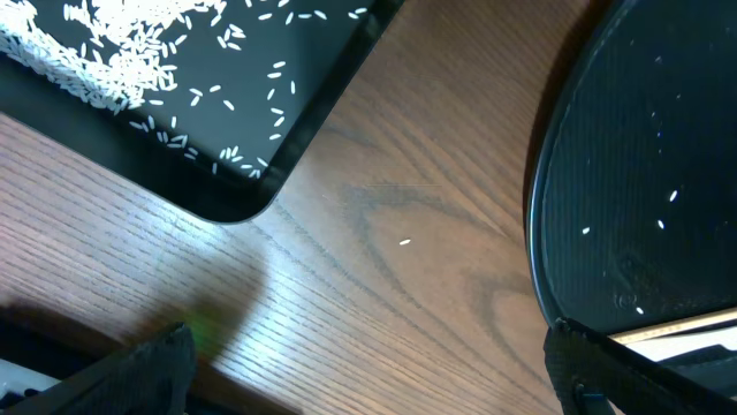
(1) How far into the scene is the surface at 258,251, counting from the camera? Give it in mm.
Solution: Roughly 229 mm
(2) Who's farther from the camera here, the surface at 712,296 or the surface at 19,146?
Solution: The surface at 712,296
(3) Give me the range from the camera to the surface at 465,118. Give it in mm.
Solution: Roughly 222 mm
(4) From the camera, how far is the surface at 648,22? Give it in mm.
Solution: Roughly 216 mm
